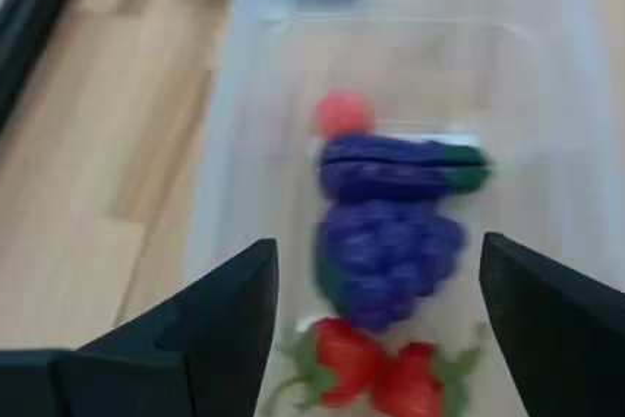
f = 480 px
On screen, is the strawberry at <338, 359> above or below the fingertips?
below
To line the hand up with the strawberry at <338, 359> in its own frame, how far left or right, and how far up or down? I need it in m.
left by 0.008, then down by 0.062
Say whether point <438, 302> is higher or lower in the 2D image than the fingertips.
lower
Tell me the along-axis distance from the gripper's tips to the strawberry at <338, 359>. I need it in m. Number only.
0.038
